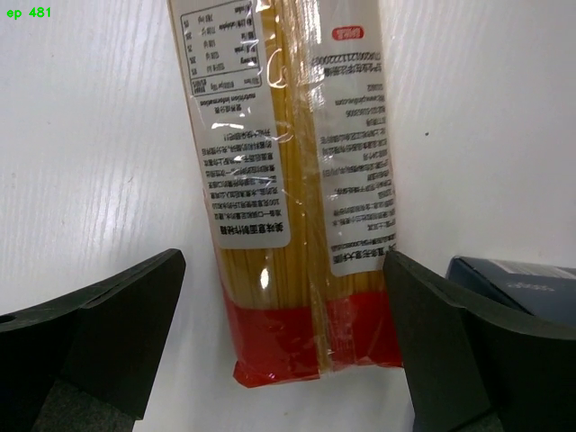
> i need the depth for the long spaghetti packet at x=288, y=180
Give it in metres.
0.138
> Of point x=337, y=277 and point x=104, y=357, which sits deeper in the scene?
point x=337, y=277
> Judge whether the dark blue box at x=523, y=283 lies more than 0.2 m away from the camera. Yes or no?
no
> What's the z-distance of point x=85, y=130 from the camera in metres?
0.160
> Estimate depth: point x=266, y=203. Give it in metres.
0.141
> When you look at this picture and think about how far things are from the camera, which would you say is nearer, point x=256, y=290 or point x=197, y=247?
point x=256, y=290
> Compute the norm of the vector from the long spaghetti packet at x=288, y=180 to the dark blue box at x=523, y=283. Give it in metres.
0.110
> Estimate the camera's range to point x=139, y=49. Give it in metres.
0.152
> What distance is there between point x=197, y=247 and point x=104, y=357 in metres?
0.085
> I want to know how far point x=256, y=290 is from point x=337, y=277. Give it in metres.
0.035
